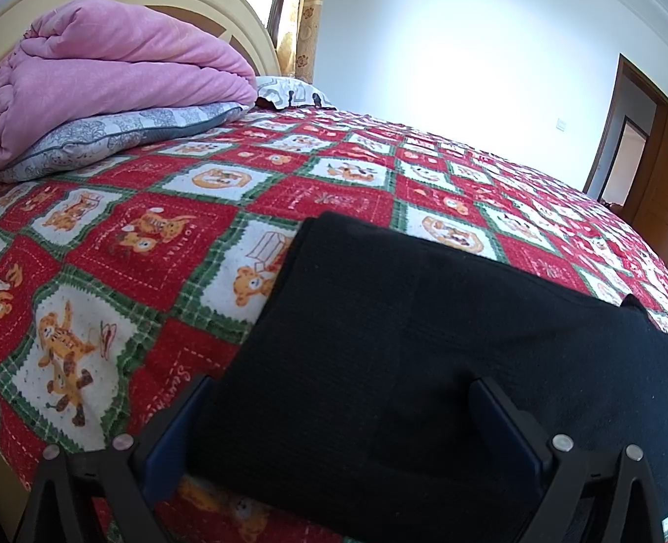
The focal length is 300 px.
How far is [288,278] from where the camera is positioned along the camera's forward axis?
0.123m

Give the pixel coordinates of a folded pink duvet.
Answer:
(105,71)

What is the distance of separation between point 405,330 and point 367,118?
1258mm

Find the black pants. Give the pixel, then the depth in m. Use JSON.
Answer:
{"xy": [425, 351], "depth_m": 0.106}

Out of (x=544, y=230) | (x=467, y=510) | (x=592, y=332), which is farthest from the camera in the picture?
(x=544, y=230)

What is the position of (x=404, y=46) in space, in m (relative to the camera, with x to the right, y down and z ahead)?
(0.501, -1.685, 1.740)

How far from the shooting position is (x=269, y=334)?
10.1cm

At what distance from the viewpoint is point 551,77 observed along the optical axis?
1.536m

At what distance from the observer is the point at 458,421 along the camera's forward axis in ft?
0.292

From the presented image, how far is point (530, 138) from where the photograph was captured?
73.35 inches

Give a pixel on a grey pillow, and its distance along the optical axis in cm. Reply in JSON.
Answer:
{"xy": [105, 139], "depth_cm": 24.0}

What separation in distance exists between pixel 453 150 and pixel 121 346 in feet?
2.947

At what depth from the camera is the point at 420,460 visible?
0.259ft

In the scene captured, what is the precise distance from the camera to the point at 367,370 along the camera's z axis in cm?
9.6

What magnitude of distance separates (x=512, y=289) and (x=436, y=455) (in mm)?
89

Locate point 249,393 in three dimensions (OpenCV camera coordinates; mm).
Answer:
(-26, 37, 85)

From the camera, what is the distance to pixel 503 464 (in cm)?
6.5

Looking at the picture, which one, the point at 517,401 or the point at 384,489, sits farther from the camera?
the point at 517,401

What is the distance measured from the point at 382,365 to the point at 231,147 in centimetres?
33.6

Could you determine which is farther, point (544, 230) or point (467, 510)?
point (544, 230)
